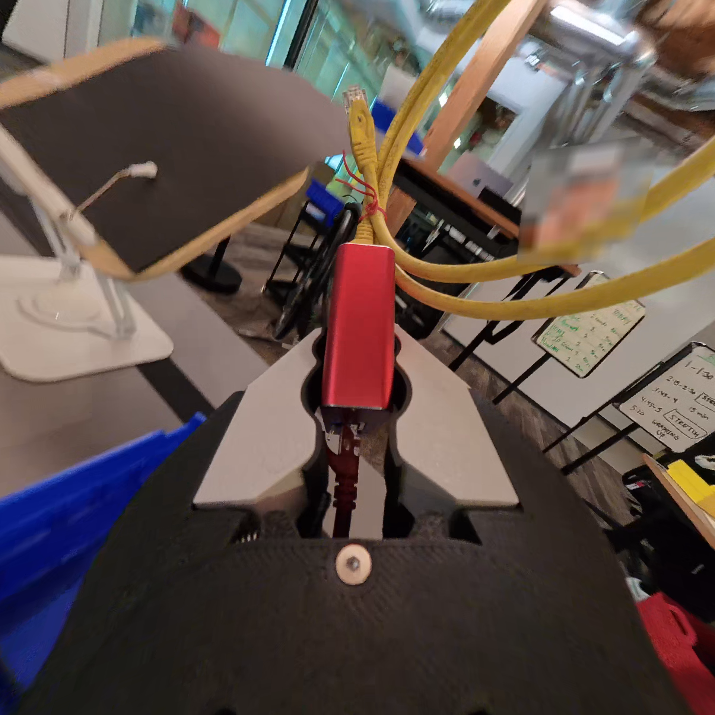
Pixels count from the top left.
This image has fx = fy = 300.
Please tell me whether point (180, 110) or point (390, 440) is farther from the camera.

Point (180, 110)

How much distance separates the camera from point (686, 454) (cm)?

177.6 cm

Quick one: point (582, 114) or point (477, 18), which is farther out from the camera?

Point (582, 114)

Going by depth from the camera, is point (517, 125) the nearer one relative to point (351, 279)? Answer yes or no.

No

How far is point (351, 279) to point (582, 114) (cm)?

396.6 cm

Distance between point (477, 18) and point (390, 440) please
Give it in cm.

14.9 cm

